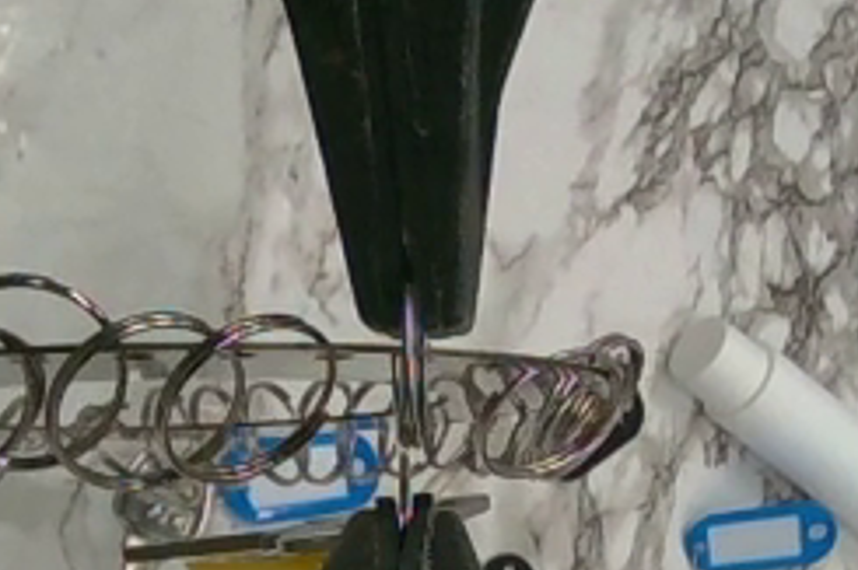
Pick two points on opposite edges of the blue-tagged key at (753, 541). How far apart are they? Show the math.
Physical size ≈ 4.7 cm
Opposite edges: (689, 552), (834, 528)
Size in pixels = √((834 − 689)² + (552 − 528)²) = 147 px
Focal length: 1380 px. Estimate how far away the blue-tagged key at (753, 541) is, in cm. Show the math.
Depth = focal length × physical size ÷ size in pixels = 1380 × 4.7 ÷ 147 = 44.1 cm
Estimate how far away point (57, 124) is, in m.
0.343
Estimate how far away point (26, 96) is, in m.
0.339
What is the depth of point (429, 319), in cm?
15.0
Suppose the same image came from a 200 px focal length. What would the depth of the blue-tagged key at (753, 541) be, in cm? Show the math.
Depth = focal length × physical size ÷ size in pixels = 200 × 4.7 ÷ 147 = 6.4 cm
